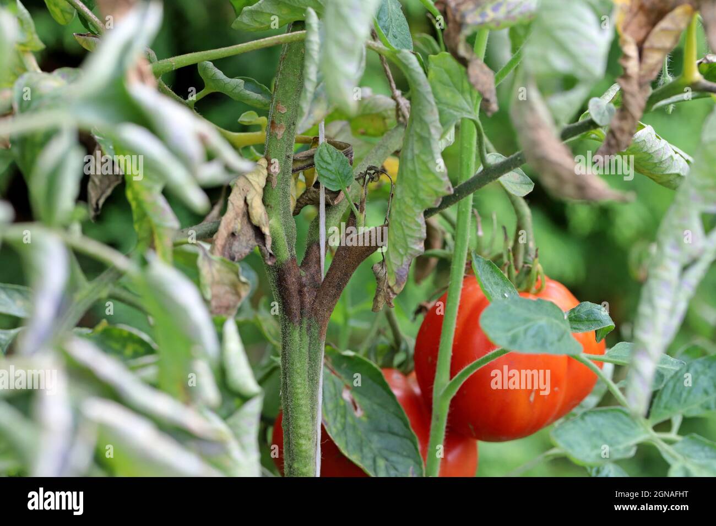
Q: Distance to the green stem at (454, 287) exceeds distance to the withered leaf at (553, 152) by how much? Tell me briefly.
A: The green stem at (454, 287) is farther by 13.5 cm.
Q: What's the distance between the green branch at (223, 52) and the withered leaf at (553, 152)? Tell me briefly.
A: Around 13.6 cm.
Q: How much distance separates the camera from the ripe red tomato at (419, 424)? Tell me briefly.
A: 49.3 cm or so.
Q: Measure how far the tomato leaf at (414, 180) and the green stem at (454, 287) are from each other. Tell me briefly.
A: Somewhere around 8.5 cm.
Q: which one closer to camera, the tomato leaf at (414, 180) or the point at (458, 447)? Tell me briefly.
A: The tomato leaf at (414, 180), it seems.
